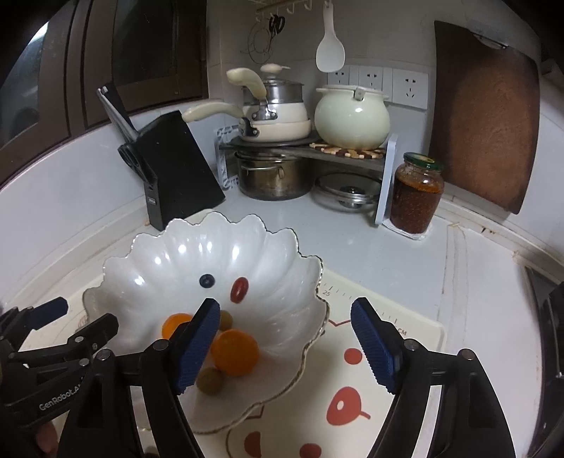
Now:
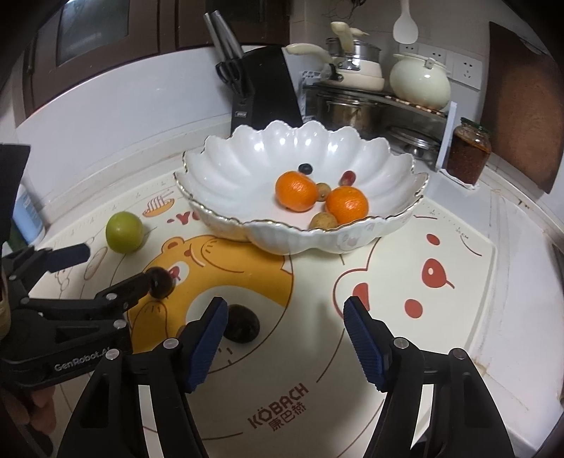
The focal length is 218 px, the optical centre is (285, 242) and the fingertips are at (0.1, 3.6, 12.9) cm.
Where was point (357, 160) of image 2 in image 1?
[262, 263]
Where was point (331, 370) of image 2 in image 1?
out of view
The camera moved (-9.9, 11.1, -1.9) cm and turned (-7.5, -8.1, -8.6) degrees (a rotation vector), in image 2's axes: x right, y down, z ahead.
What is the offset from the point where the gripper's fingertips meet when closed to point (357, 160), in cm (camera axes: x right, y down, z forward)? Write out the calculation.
Same point in image 1: (262, 263)
Lens distortion: too large to triangulate
Depth by eye: about 30.7 cm
Right of the camera: about 11.2 cm
Down from the camera: about -12.7 cm
From the fingertips = (right, down, depth) - fingertips = (11.2, -12.7, 30.7) - (0.1, 3.6, 12.9) = (11.1, -16.3, 17.8) cm
If I closed now, would that point be between the fingertips? no
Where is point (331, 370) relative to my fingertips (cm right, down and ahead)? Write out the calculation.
Same point in image 1: out of view, so can't triangulate
Depth by eye: about 13.0 cm
Right of the camera: about 3.2 cm
Down from the camera: about 8.9 cm
From the fingertips = (right, down, depth) - fingertips = (3.2, 8.9, 13.0) - (0.1, 3.6, 12.9) = (3.1, 5.3, 0.1) cm
If I closed now, would that point be between the fingertips? no
